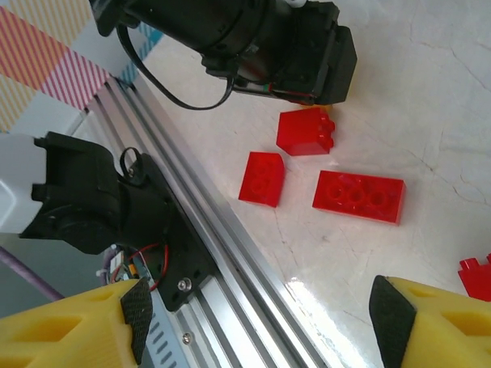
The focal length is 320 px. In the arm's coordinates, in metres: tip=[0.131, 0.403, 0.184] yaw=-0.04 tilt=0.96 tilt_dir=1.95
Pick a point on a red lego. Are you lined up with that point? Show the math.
Red lego: pixel (360, 196)
Spot straight below the gripper: (378, 298)
Error right in the image ≈ 0.001 m
Error up in the image ≈ 0.072 m
Image right, in the arm's axes = (cos(yaw), sin(yaw)) = (cos(-0.04), sin(-0.04)) = (0.999, -0.040)
Image up, in the arm's axes = (-sin(yaw), cos(yaw)) = (0.040, 0.999)
Move = error right × image right + error up × image up = 0.001 × (0.999, -0.040) + 0.072 × (0.040, 0.999) = (0.004, 0.072) m
Target = tip + move = (0.131, 0.403) + (0.004, 0.072) = (0.135, 0.475) m
Length of the move = √(0.004² + 0.072²) = 0.072 m
Lined up (within 0.02 m)? 0.072 ≥ 0.02, so no
